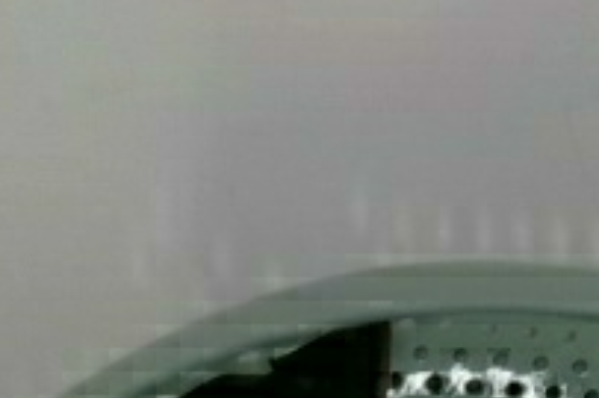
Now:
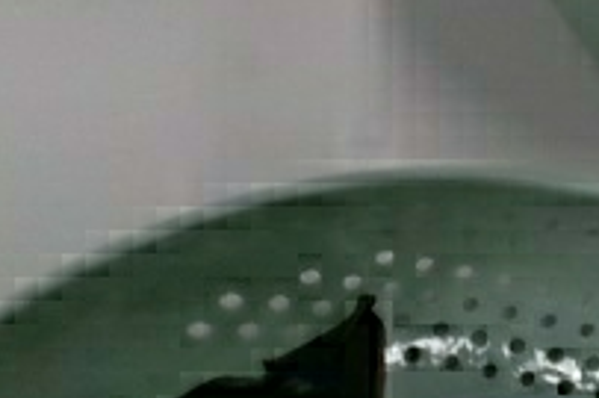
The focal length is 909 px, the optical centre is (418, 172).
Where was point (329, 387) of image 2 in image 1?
on the gripper
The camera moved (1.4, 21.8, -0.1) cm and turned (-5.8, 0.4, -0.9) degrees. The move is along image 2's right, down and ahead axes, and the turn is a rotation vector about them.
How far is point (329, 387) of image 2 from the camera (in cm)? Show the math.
In image 1: it moves with the camera, so can't triangulate
Depth by eye ≈ 12.3 cm
